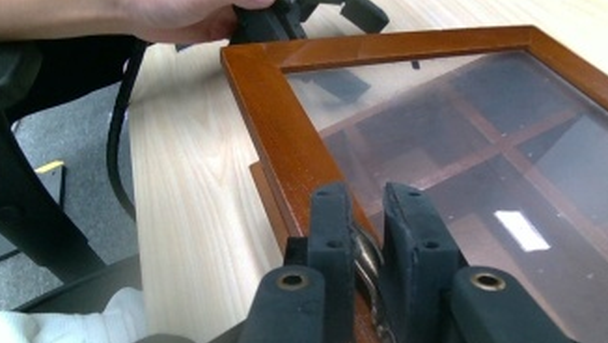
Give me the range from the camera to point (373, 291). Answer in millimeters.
105mm.
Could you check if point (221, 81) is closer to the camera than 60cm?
Yep.
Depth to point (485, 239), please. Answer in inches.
6.5in.
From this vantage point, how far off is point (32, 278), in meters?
1.221m.
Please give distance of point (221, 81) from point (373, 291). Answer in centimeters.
33.9cm.
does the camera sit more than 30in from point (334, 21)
Nope.
